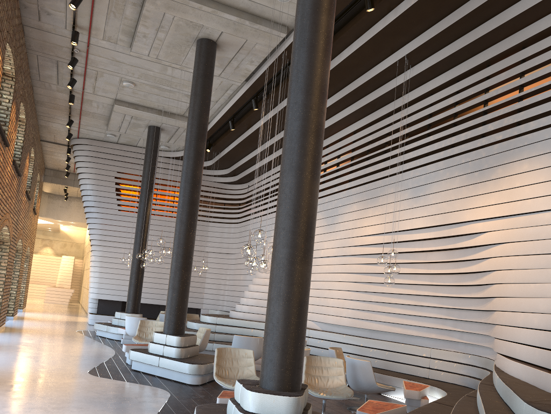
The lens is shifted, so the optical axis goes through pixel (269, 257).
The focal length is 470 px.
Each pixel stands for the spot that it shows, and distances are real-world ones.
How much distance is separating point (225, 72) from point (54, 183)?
13969 millimetres

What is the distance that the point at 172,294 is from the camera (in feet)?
26.7

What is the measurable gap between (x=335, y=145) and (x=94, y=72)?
5693 mm

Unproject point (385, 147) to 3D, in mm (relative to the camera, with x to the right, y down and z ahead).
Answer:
(2200, -2099, 9033)

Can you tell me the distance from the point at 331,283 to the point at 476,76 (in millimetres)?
4803

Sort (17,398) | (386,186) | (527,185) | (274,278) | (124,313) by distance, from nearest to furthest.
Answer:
1. (274,278)
2. (17,398)
3. (527,185)
4. (386,186)
5. (124,313)

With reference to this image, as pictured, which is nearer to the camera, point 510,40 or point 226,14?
point 510,40

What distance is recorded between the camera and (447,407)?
5.87 meters

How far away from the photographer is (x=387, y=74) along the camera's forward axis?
832 centimetres

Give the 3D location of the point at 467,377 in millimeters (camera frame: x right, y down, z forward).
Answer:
(3192, 1924, 7674)

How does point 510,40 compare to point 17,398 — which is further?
point 510,40

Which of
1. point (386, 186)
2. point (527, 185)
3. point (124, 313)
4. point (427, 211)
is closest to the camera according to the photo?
point (527, 185)

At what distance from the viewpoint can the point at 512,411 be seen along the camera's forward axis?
407 cm

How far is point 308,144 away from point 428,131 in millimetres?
4530

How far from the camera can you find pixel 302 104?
4264mm

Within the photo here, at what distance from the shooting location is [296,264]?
163 inches

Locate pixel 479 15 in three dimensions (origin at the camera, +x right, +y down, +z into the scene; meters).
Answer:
(2.86, -3.31, 6.48)

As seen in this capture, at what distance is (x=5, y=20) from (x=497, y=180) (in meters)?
7.64

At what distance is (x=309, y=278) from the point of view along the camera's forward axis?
4224 millimetres

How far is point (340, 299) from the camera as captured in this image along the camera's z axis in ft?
32.3

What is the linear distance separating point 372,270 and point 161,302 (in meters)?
9.24

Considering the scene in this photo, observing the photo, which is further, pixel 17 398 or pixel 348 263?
pixel 348 263

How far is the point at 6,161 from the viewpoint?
923 centimetres
